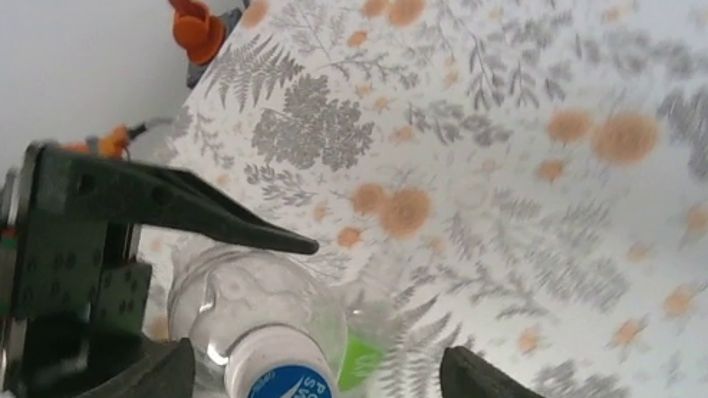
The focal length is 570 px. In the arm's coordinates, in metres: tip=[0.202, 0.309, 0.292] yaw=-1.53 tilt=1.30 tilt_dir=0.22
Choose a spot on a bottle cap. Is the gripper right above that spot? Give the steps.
Bottle cap: pixel (280, 382)
Where the gripper would land: (331, 362)
Offset right in the picture ≈ -0.012 m
Offset up in the picture ≈ -0.006 m
Picture right, in the arm's axes = (cos(yaw), sin(yaw)) = (cos(-1.53), sin(-1.53)) = (0.041, -0.999)
Picture up, in the arm's axes = (-sin(yaw), cos(yaw)) = (0.999, 0.041)
Move = offset right · picture right + offset up · picture up = -0.012 · (0.041, -0.999) + (-0.006) · (0.999, 0.041) = (-0.006, 0.012) m
New position = tip + move = (0.202, 0.309) + (-0.006, 0.012) = (0.196, 0.321) m
Distance to move = √((-0.006)² + 0.012²) = 0.013 m
Lined up (within 0.02 m)? 0.013 < 0.02, so yes
